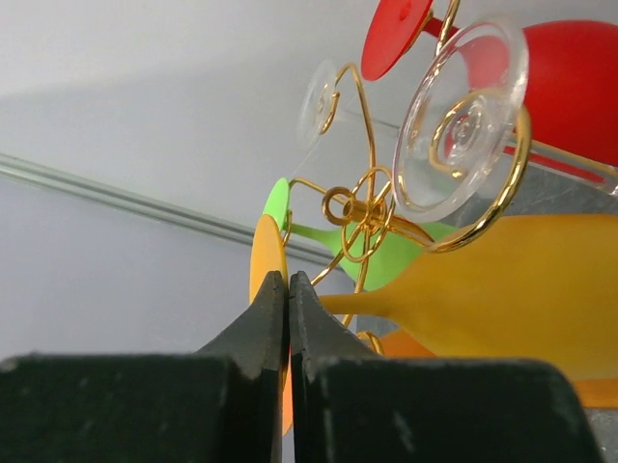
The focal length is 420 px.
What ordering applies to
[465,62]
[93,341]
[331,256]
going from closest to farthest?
[465,62] → [93,341] → [331,256]

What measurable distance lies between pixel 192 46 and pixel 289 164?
23.9 cm

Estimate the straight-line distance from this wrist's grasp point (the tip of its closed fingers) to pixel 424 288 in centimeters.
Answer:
6.1

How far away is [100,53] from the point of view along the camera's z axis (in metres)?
0.508

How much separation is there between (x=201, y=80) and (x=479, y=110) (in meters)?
0.471

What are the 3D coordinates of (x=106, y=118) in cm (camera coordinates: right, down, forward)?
(-30.2, -16.9, 60.9)

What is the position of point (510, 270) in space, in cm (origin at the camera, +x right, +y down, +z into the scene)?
(8.2, 1.6, 17.3)

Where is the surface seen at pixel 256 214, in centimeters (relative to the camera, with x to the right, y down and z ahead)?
(-10.5, -3.3, 82.1)

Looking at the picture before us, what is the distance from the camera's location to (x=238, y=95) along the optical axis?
1.820 ft

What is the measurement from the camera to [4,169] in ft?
2.302

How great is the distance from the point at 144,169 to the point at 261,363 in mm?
714

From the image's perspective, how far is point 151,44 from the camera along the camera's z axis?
0.492 meters

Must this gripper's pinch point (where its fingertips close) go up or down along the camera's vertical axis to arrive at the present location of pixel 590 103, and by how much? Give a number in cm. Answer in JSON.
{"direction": "up", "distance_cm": 8.5}

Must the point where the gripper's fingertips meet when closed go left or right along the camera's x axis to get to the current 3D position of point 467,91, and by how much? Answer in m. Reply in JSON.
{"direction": "right", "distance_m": 0.061}

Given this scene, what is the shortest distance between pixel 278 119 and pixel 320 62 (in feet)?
0.369

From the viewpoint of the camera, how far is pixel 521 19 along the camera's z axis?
0.430 meters

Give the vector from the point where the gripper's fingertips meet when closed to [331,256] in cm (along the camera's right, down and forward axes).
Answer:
(5.7, 3.8, 79.2)

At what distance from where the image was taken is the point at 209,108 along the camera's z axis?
0.578 metres

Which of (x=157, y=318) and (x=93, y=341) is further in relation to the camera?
(x=157, y=318)

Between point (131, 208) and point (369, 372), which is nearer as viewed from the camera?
point (369, 372)

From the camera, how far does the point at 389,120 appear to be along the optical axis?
571 mm

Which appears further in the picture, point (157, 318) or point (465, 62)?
point (157, 318)

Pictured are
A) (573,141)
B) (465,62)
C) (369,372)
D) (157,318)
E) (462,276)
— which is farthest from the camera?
(157,318)

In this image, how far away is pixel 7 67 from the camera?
21.14 inches

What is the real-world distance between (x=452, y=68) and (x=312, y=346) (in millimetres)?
120

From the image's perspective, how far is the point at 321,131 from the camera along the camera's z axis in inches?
11.97

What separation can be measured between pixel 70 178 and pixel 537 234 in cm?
78.2
